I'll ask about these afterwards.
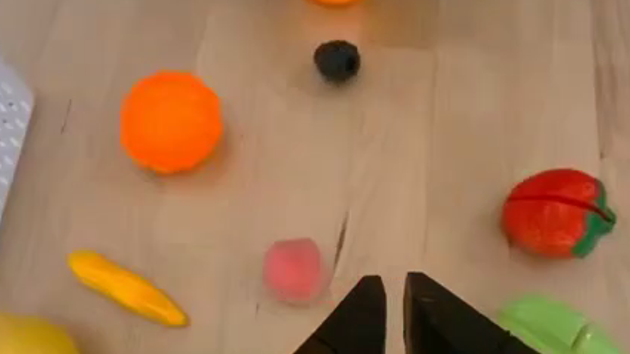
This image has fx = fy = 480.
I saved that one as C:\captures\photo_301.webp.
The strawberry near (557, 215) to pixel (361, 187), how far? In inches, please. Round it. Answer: 4 inches
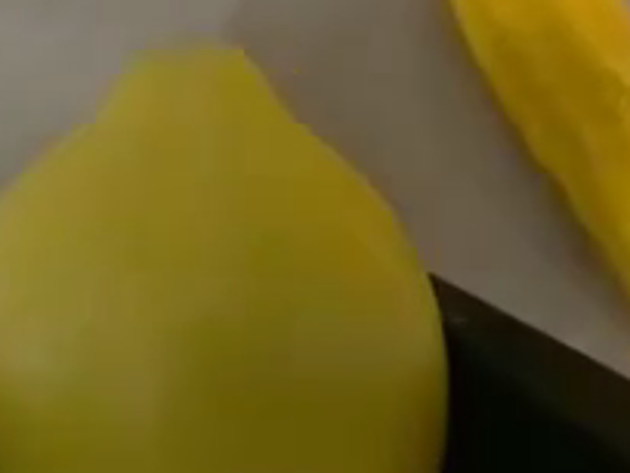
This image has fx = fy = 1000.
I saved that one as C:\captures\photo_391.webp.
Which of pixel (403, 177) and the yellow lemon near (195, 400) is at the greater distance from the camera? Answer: pixel (403, 177)
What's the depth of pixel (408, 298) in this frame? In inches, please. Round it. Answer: 3 inches
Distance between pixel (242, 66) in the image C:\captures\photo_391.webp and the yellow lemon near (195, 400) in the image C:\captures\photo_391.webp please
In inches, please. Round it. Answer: 1 inch
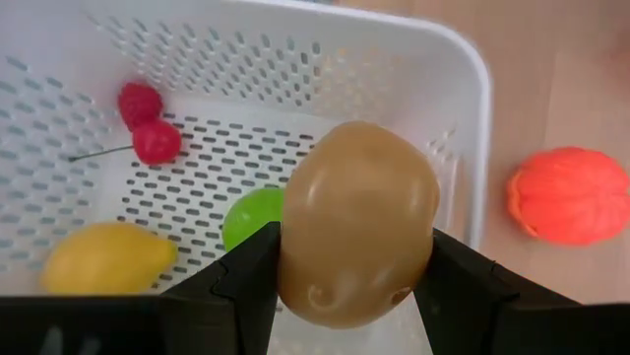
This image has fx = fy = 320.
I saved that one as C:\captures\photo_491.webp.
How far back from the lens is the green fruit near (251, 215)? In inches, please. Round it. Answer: 6 inches
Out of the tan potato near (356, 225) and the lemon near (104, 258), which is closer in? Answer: the tan potato
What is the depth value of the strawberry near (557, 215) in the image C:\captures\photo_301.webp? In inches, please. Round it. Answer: 8 inches
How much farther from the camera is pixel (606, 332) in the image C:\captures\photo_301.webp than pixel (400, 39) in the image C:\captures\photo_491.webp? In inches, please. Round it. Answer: 4 inches
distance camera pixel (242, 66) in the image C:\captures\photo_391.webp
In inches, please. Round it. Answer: 3 inches
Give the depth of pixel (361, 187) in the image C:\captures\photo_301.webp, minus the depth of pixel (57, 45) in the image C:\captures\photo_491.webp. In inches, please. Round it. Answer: 5 inches
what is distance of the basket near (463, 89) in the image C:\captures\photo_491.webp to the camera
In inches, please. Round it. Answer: 5 inches
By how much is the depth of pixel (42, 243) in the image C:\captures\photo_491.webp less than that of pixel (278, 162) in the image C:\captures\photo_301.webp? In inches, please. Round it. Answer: 4 inches
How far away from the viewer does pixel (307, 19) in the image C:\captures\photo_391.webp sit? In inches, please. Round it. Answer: 4 inches
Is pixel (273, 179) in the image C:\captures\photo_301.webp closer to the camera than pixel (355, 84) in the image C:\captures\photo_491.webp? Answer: no
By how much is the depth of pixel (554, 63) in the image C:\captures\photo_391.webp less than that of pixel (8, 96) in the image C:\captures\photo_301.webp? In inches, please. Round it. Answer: 6 inches
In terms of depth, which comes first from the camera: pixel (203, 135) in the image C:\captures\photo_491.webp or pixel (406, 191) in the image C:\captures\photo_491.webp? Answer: pixel (406, 191) in the image C:\captures\photo_491.webp
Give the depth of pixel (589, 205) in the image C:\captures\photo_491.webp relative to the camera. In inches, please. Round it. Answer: 6 inches
